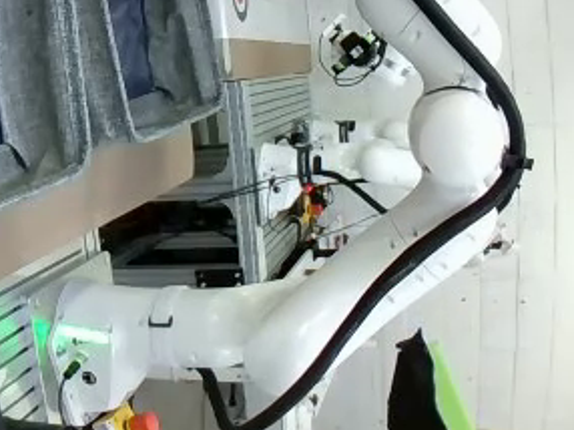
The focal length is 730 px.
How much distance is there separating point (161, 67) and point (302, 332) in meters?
0.410

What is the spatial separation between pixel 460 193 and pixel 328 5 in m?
2.936

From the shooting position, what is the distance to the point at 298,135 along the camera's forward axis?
2385 millimetres

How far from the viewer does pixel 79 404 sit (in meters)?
0.998

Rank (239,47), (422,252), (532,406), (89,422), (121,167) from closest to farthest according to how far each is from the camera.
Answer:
1. (422,252)
2. (121,167)
3. (89,422)
4. (239,47)
5. (532,406)

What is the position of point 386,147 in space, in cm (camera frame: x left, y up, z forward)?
(-29.4, 19.3, 212.3)

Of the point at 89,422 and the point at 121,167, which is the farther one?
the point at 89,422

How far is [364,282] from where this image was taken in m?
0.853

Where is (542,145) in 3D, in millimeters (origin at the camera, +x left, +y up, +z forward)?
(-1291, 326, 3501)

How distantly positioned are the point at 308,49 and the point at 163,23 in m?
2.062

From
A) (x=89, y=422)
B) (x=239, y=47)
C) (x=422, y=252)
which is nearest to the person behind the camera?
(x=422, y=252)

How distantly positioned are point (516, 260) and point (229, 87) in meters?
2.211

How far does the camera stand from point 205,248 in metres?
2.486

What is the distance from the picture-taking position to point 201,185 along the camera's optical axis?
2.137 meters

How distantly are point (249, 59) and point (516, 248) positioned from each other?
6.902 ft

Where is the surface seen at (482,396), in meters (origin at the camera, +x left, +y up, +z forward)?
(-1.111, -1.004, 3.903)

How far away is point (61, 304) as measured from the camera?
98.3cm

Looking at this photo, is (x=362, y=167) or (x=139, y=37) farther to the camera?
(x=362, y=167)

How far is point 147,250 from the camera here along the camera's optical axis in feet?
8.551

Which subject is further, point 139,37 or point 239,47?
point 239,47

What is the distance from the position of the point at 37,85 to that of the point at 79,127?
0.058 meters

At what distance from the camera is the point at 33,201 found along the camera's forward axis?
70.1 centimetres

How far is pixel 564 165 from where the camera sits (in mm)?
3500
